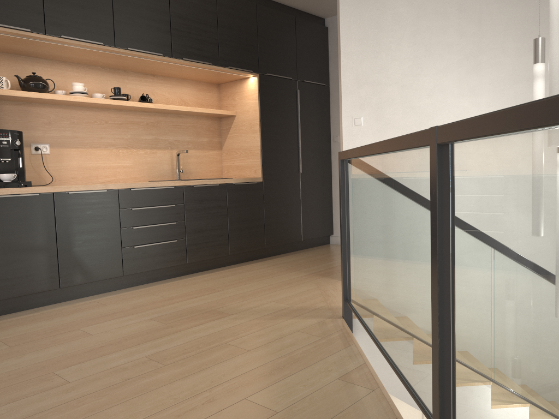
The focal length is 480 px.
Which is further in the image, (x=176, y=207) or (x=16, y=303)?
(x=176, y=207)

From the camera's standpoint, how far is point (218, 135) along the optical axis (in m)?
5.29

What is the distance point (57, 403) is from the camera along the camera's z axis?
1931mm

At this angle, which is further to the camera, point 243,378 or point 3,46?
point 3,46

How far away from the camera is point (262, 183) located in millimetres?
4973

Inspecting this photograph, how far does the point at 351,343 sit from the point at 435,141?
1.46 m

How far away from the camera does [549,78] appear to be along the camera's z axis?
2552 millimetres

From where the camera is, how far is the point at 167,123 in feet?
15.8

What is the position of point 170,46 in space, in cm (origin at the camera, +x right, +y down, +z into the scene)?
(-93, -139, 411)

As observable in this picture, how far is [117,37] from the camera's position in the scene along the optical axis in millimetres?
3748

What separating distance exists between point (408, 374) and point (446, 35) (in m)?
2.96

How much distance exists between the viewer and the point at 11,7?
3.19 metres

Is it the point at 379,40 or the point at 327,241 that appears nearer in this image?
the point at 379,40

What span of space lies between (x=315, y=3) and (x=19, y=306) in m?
4.08

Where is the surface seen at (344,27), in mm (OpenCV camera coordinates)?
(501, -1413, 3746)

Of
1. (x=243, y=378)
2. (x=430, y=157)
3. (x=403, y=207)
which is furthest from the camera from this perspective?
(x=243, y=378)

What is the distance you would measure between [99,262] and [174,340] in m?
1.37

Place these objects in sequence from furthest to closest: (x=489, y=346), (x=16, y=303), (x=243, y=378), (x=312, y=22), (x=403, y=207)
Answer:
(x=312, y=22), (x=16, y=303), (x=243, y=378), (x=403, y=207), (x=489, y=346)

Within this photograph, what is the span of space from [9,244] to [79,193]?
591mm

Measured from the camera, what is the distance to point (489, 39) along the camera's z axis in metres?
3.81

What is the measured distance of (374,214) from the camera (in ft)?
7.02

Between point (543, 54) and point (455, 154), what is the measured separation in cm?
190

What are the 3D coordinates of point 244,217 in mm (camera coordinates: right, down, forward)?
(-344, 79, 4803)
